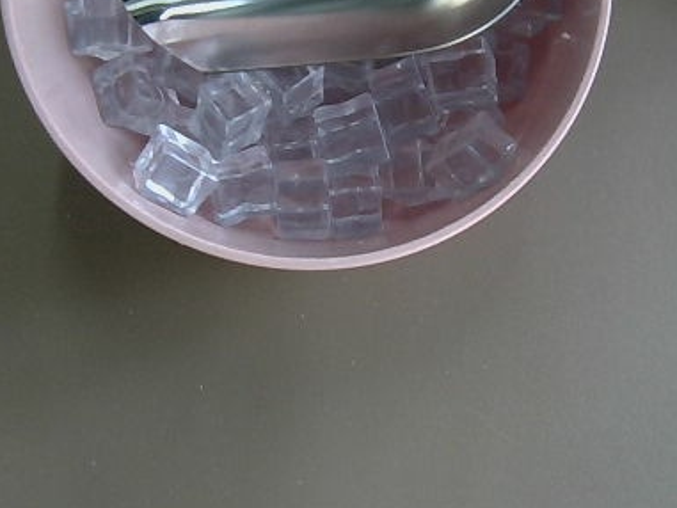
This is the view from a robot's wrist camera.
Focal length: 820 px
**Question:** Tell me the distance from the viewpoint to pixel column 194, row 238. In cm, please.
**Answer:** about 26.3 cm

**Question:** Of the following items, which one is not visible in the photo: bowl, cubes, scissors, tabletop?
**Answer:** Scissors

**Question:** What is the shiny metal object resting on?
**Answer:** Clear, ice-like cubes

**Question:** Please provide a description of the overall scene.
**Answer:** A pale pink bowl, partly cut off by the top of the frame, sits on a plain, dark grey-brown surface. It contains many clear cubes resembling ice, with a shiny metal scoop-like object lying over them. The rest of the surface is largely empty.

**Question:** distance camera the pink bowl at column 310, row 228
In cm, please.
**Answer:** about 31.0 cm

